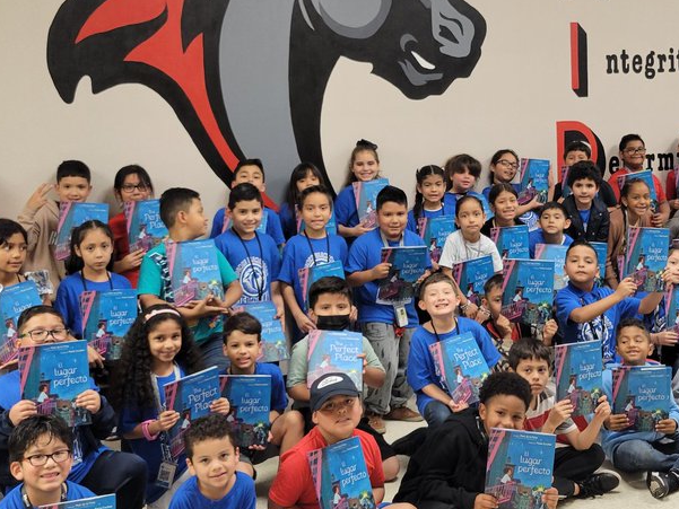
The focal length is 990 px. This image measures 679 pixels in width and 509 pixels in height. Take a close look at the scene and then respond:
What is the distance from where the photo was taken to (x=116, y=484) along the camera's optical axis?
11.0ft

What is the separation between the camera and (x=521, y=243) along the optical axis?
198 inches

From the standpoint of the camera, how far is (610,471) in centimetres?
406

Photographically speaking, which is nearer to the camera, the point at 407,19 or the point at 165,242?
the point at 165,242

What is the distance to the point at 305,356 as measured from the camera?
3992mm

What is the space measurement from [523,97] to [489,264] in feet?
6.46

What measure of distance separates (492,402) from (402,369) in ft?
6.18

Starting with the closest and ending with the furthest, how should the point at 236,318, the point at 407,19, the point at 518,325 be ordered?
the point at 236,318 < the point at 518,325 < the point at 407,19

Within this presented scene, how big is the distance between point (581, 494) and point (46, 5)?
3384 mm

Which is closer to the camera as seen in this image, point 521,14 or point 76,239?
point 76,239

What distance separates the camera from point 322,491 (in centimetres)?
304

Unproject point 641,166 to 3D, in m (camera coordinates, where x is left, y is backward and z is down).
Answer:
(-2.05, -6.61, -0.60)

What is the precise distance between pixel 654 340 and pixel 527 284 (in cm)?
64

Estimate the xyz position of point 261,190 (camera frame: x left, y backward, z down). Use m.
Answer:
(0.42, -5.38, -0.35)

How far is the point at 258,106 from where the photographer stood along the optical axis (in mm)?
5484

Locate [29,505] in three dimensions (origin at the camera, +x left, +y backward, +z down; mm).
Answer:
(840, -2788, 681)

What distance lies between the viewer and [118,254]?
4821mm

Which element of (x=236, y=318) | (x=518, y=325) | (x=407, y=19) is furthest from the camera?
(x=407, y=19)

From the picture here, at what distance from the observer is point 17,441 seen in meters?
2.78

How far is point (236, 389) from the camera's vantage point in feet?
11.3

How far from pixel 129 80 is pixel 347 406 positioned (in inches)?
103

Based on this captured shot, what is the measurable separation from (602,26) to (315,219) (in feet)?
9.56

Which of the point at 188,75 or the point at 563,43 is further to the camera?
the point at 563,43
